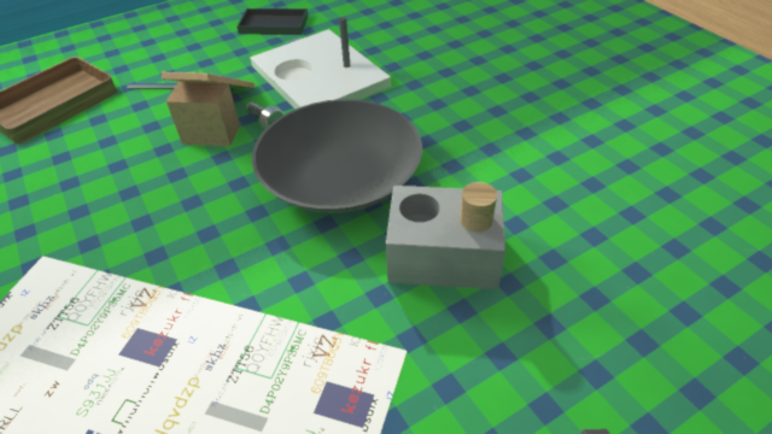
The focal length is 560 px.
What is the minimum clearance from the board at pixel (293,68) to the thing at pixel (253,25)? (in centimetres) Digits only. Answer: 2.8
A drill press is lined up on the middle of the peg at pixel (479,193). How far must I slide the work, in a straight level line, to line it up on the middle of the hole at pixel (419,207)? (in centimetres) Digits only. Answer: 4.1
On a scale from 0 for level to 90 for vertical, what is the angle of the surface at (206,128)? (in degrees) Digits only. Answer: 90
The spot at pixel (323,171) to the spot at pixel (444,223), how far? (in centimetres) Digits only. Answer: 14.6
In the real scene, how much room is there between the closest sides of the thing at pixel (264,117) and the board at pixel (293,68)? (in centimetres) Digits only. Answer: 1.9
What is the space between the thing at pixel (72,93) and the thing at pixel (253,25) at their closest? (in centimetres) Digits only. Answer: 15.7
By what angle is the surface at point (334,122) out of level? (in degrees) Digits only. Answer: 45
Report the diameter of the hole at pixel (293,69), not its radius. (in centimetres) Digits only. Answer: 4.1
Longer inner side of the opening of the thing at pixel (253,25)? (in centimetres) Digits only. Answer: 7.3
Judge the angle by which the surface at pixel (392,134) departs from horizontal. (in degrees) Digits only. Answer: 46
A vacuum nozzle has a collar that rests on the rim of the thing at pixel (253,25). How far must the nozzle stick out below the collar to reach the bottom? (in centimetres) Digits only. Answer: 0.8
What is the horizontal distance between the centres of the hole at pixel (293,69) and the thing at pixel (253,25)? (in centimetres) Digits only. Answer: 12.7
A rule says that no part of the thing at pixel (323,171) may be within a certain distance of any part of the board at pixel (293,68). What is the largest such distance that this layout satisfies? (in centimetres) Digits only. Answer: 2.7
